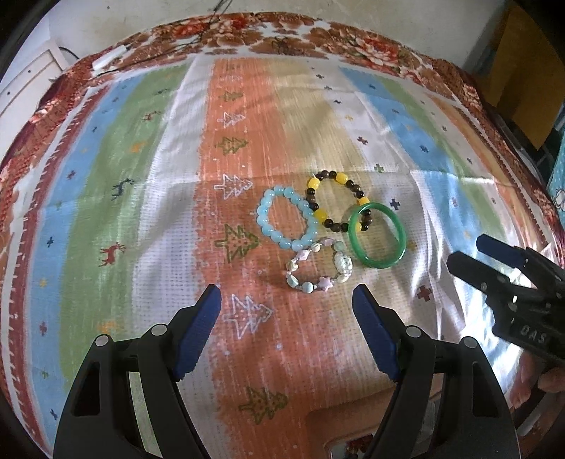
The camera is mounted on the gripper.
How much farther from the viewer is the spot at 340,99 than the spot at 311,138? (Unit: millimeters) Leave out the unit. Answer: 68
How much farther from the viewer is the spot at 272,100 than the spot at 235,265? (Unit: millimeters) Leave out the unit. Answer: 123
How much farther from the viewer is the striped cloth @ 141,198 than the spot at 161,293? (Unit: millimeters) Leave out the unit. Answer: 38
How much farther from the viewer is the spot at 379,70 than the spot at 406,324? (Unit: millimeters) Leave out the unit. Answer: 320
What is the direct line distance between the striped cloth @ 141,198 and the spot at 379,70? (Unit: millimeters) Leave out the unit. Answer: 730
